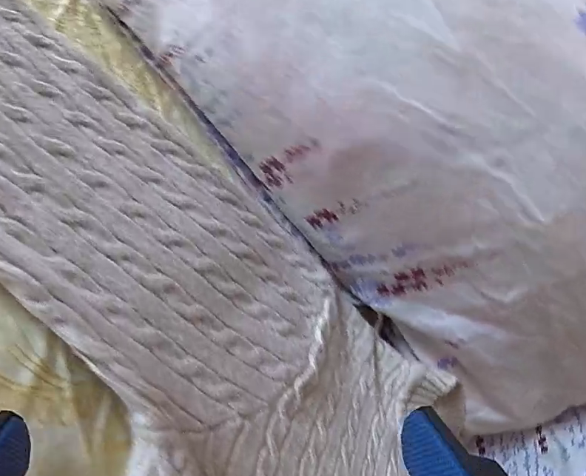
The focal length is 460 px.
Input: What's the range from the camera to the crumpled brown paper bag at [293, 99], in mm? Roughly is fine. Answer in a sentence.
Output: I don't see the crumpled brown paper bag anywhere in the frame.
Input: Please compute the straight-line distance between pixel [564, 452] and pixel [290, 52]. Measure in mm. Roughly is fine. Answer in a sentence.
Output: I get 422 mm.
Input: From where this photo was taken, how far away is pixel [46, 314], in mm? Roughly is fine. Answer in a sentence.
Output: That's 119 mm.
Input: Depth of the pink floral pillow at [406, 66] from the viewer, in mm? Roughly is fine. Tell me briefly.
Output: About 187 mm.
